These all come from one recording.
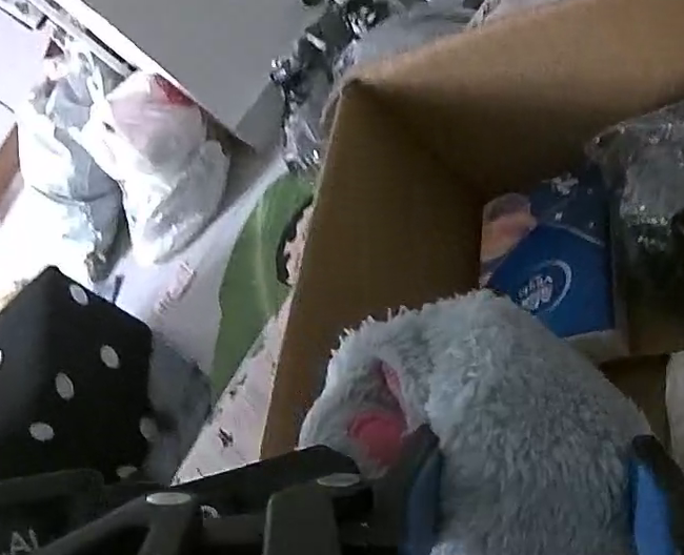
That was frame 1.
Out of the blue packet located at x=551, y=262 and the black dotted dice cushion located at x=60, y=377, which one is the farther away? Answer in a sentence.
Looking at the blue packet located at x=551, y=262 and the black dotted dice cushion located at x=60, y=377, the one further back is the black dotted dice cushion.
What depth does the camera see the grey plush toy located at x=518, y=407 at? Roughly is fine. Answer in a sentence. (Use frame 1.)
By my estimate, the grey plush toy located at x=518, y=407 is 129 millimetres from the camera.
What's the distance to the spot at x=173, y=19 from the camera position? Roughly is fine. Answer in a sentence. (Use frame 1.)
From the lens, the spot at x=173, y=19 is about 1210 millimetres away.
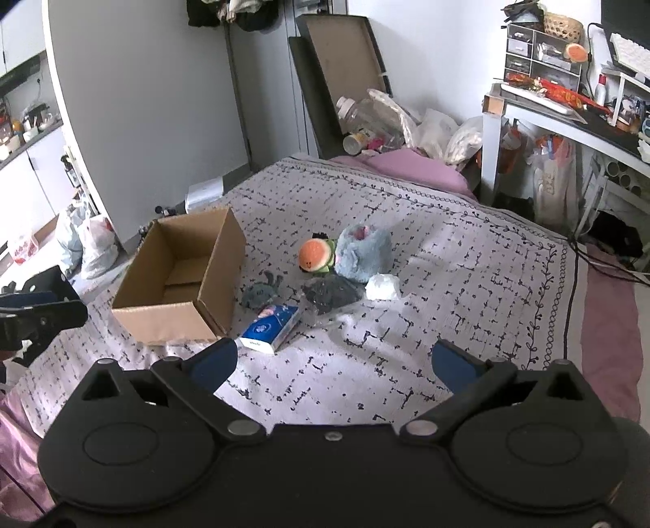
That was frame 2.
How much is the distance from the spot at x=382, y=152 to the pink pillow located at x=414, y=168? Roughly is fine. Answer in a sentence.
The Euclidean distance from the spot at x=382, y=152 to the pink pillow located at x=414, y=168 measures 166 millimetres.
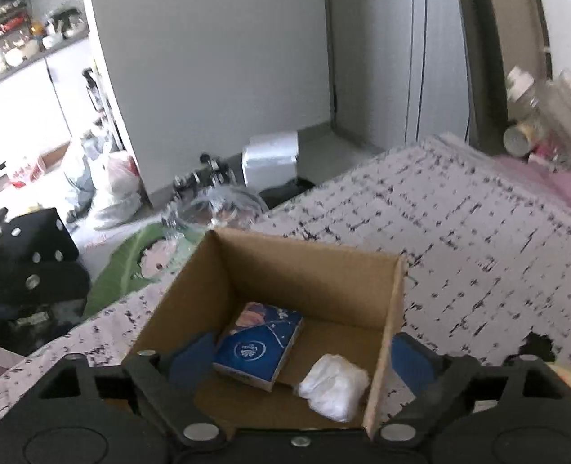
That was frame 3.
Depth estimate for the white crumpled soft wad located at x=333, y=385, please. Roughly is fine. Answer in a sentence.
The photo places the white crumpled soft wad located at x=333, y=385 at a depth of 223 millimetres.
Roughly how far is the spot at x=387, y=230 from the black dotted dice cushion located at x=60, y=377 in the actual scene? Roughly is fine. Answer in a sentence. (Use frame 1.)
The real-world distance between the spot at x=387, y=230 and the black dotted dice cushion located at x=60, y=377 is approximately 967 millimetres.
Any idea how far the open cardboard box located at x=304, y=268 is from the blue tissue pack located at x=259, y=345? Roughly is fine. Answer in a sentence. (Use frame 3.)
The distance separating the open cardboard box located at x=304, y=268 and the blue tissue pack located at x=259, y=345 is roughly 70 millimetres.
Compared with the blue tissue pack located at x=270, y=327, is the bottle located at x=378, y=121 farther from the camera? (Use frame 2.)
yep
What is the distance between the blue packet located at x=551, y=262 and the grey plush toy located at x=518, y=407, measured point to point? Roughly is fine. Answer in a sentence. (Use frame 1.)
Going straight from the blue packet located at x=551, y=262 to the grey plush toy located at x=518, y=407 covers 132 millimetres.
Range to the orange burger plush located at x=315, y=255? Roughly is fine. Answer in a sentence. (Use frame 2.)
The camera sees the orange burger plush located at x=315, y=255 at a depth of 440 millimetres.
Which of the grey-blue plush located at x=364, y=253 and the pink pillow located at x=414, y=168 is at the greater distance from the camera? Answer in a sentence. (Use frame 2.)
From the camera's viewpoint, the farther of the grey-blue plush located at x=364, y=253 and the pink pillow located at x=414, y=168 is the pink pillow.
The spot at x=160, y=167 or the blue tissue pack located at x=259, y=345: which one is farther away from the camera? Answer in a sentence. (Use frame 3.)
Of the pair the spot at x=160, y=167 and the blue tissue pack located at x=259, y=345, the one farther out is the spot at x=160, y=167.
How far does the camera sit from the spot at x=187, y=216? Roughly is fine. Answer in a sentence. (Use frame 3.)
From the lens, the spot at x=187, y=216 is about 1059 millimetres away.
